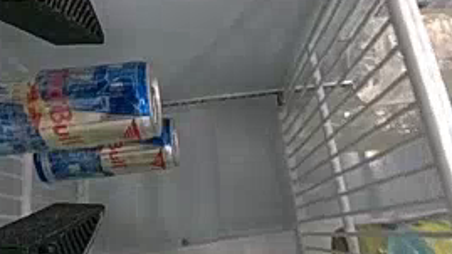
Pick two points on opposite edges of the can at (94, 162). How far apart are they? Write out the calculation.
Actual span ≈ 13.4 cm
Edge pixels: (41, 177), (177, 140)
Span in pixels = √((177 − 41)² + (177 − 140)²) = 141 px
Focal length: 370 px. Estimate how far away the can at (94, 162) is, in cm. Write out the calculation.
Distance = focal length × actual span / span in pixels = 370 × 13.4 / 141 = 35.2 cm
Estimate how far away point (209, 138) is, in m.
0.532
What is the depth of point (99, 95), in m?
0.222
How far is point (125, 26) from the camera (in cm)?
31.6
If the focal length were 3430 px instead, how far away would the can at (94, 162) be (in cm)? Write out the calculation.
Distance = focal length × actual span / span in pixels = 3430 × 13.4 / 141 = 326.0 cm
